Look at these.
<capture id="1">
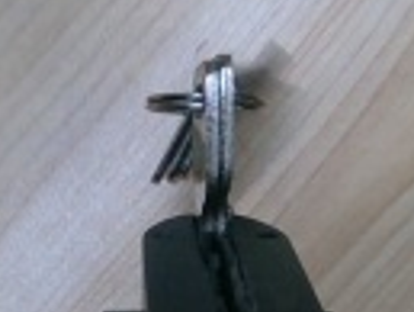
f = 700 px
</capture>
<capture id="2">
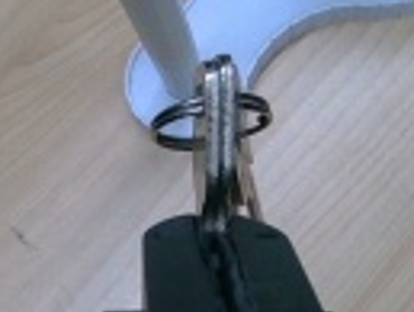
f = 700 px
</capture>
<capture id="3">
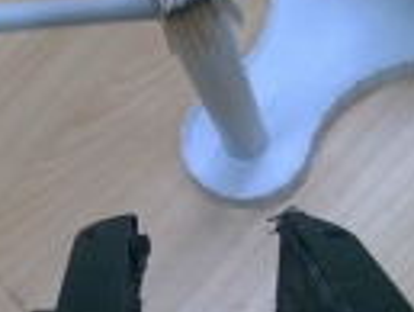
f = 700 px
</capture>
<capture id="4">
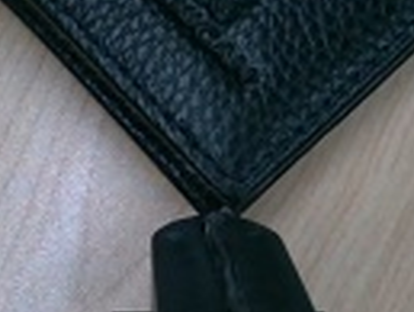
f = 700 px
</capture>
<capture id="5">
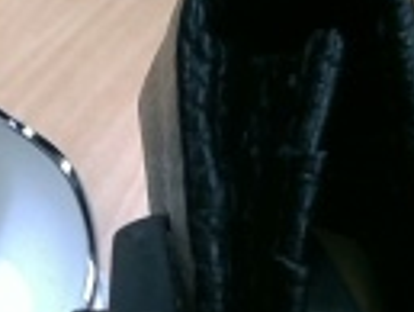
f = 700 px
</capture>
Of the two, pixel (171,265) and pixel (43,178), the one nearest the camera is pixel (171,265).
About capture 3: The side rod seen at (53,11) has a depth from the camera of 19.1 centimeters.
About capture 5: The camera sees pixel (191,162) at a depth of 8.5 centimeters.
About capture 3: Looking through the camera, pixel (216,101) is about 25.2 centimeters away.
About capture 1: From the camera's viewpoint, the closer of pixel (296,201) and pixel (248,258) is pixel (248,258).
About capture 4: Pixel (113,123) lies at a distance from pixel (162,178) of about 1.3 centimeters.
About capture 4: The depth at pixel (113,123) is 12.3 centimeters.
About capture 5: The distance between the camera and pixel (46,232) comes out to 30.4 centimeters.
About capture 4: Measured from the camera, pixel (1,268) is 11.3 centimeters away.
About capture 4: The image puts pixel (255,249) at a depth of 9.1 centimeters.
